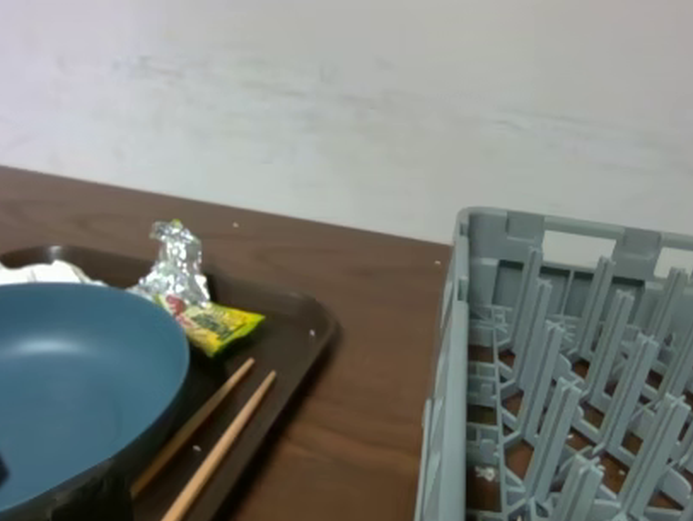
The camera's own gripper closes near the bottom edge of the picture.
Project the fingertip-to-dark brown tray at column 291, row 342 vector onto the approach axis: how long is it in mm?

303 millimeters

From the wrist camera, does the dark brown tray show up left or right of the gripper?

left

